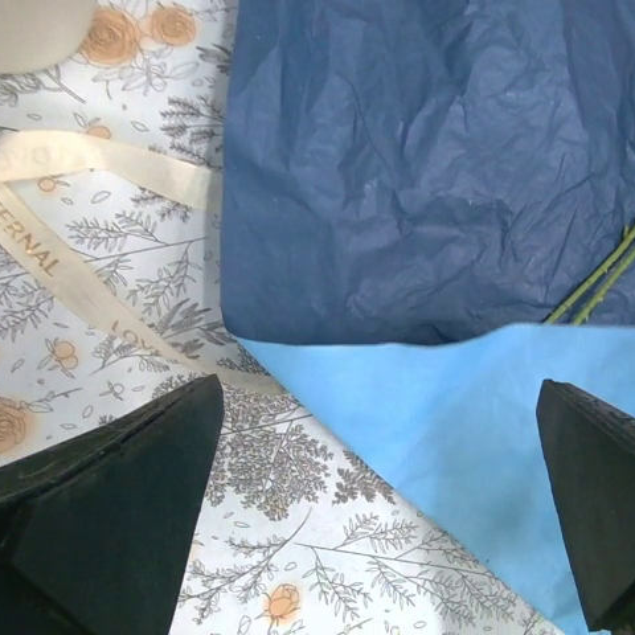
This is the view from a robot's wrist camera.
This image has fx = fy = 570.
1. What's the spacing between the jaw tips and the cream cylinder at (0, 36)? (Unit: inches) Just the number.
11.8
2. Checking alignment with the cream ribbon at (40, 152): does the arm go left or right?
left
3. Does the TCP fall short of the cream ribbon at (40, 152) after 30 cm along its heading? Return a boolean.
False
